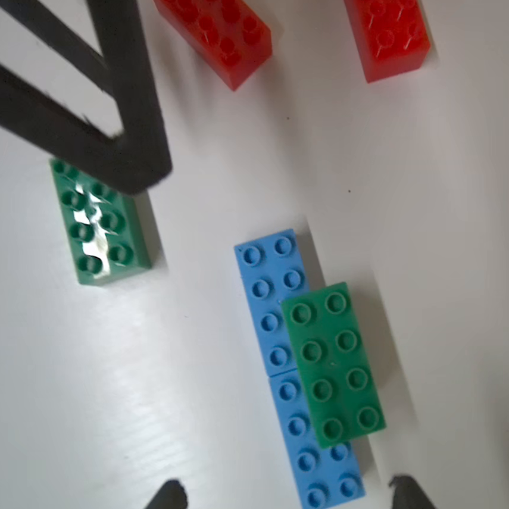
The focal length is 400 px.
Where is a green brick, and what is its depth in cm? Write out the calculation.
Location: (319, 317)
Opposite edges: (300, 374), (366, 356)
Apparent size = sqrt((366 - 300)**2 + (374 - 356)**2) = 68 px
Physical size ~ 3.1 cm
Distance from the camera = focal length * physical size / apparent size = 400 * 3.1 / 68 = 18.2 cm
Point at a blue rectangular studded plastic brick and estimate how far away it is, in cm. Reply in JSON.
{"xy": [328, 475], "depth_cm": 19.1}
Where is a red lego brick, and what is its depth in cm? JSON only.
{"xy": [200, 7], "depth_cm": 19.4}
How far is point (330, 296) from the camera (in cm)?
18.3
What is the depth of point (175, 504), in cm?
8.7
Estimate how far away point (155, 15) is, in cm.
21.8
